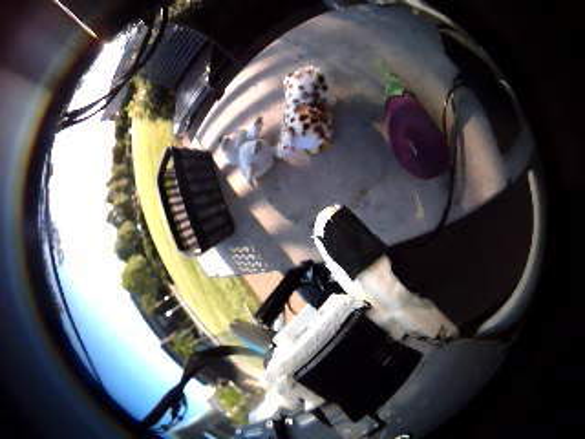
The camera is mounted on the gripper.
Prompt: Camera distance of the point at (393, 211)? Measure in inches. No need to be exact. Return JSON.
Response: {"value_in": 9}

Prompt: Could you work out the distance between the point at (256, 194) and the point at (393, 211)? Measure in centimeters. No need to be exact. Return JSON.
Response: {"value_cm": 33}

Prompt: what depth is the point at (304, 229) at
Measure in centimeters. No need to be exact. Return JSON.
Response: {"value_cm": 34}

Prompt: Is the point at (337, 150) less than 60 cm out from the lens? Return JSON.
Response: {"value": true}

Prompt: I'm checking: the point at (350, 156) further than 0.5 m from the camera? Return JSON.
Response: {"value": false}

